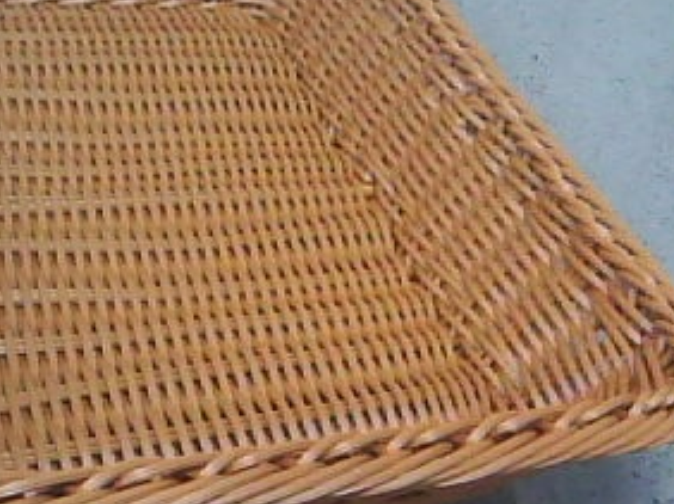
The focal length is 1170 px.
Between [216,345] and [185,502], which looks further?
[216,345]

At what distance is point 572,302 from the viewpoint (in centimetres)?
35.6

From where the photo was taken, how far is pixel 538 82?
575 mm

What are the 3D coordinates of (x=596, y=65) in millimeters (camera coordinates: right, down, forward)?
(133, -95, 604)

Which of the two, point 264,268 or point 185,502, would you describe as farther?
point 264,268

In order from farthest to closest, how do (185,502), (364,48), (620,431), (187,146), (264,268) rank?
1. (364,48)
2. (187,146)
3. (264,268)
4. (620,431)
5. (185,502)

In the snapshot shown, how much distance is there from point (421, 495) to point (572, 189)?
0.407 ft

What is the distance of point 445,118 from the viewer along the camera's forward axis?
426 mm

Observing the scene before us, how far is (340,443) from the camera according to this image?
261 mm

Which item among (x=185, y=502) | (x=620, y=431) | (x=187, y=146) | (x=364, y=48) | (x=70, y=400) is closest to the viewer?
(x=185, y=502)

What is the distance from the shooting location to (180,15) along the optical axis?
51.7 cm

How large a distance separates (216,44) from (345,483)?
11.40 inches

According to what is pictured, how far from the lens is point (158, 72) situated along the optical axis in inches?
18.66

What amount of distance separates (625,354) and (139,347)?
14.2 cm

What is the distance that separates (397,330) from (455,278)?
0.030m

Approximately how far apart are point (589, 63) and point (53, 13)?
26.8 centimetres

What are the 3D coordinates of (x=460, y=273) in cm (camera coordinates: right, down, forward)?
(4.2, 0.7, 39.6)

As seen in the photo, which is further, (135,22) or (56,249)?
(135,22)

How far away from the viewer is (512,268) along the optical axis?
14.93 inches

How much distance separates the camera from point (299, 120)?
474 mm

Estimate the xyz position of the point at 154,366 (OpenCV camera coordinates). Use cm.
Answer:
(-5.4, 3.4, 34.8)

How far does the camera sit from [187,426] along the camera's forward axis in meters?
0.330

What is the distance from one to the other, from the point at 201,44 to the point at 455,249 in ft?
0.530
